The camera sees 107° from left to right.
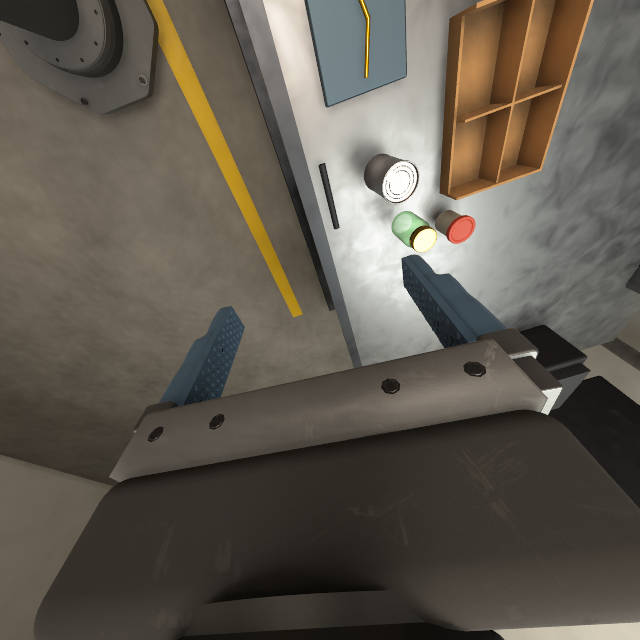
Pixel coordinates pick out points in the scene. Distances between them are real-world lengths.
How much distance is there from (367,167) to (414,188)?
9.6 cm

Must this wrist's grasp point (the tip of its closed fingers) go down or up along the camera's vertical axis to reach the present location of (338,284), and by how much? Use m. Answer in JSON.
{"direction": "up", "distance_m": 0.062}

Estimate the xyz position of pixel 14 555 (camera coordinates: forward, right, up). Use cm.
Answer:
(197.3, -256.3, -197.5)

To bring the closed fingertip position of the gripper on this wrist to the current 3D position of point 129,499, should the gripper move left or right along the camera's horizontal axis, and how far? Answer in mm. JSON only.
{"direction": "left", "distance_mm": 44}

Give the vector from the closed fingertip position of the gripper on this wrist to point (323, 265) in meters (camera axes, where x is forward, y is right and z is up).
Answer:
(0.329, 0.010, 0.096)

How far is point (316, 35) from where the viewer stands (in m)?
0.294

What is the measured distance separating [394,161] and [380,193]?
0.044 meters

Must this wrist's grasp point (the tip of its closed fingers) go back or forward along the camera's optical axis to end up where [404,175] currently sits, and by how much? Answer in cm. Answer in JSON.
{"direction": "forward", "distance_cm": 19.4}

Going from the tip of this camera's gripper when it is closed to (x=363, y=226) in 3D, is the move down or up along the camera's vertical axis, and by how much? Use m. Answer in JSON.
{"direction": "up", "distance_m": 0.173}

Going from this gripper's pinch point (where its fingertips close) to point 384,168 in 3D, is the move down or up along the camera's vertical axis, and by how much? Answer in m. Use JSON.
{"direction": "up", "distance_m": 0.209}

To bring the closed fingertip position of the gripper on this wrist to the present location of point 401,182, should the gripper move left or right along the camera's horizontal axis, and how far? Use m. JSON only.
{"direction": "right", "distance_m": 0.125}

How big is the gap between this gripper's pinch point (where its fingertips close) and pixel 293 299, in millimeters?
1386

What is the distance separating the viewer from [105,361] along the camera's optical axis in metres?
1.602

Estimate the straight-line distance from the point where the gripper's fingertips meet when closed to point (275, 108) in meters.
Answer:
0.323

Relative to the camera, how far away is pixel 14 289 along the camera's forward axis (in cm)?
120.6

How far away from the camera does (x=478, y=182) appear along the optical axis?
0.434 metres

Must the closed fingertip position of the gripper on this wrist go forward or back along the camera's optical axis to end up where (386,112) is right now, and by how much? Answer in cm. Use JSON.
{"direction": "forward", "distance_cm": 21.2}

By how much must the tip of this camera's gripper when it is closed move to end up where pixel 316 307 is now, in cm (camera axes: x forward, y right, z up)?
(145.0, -2.1, 6.9)

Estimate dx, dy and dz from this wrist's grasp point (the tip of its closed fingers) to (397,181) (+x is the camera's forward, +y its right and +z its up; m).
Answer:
(0.196, 0.118, 0.190)

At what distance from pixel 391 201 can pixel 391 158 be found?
2.41 inches
